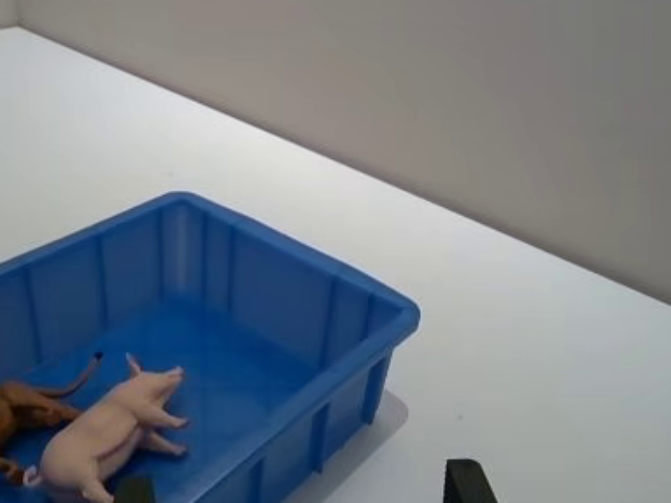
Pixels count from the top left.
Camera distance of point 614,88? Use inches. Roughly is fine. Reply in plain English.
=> The distance from the camera to point 614,88 is 20 in.
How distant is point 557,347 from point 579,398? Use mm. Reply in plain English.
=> The real-world distance between point 579,398 and point 557,347 is approximately 48 mm.
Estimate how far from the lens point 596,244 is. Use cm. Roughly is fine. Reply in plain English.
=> The camera is separated from point 596,244 by 56 cm.
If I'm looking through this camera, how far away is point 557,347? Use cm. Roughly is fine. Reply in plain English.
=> Relative to the camera, point 557,347 sits at a depth of 46 cm.
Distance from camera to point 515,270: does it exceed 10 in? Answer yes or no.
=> Yes
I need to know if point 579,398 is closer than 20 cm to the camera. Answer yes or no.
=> No
